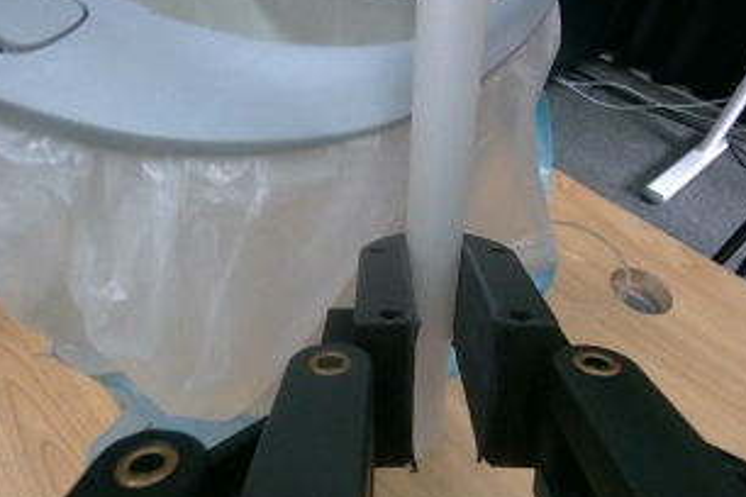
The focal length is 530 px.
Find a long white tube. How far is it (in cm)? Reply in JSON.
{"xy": [449, 140], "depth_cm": 9.4}
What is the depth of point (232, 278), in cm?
12.0
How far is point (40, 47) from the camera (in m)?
0.109
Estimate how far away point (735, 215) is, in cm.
151.4
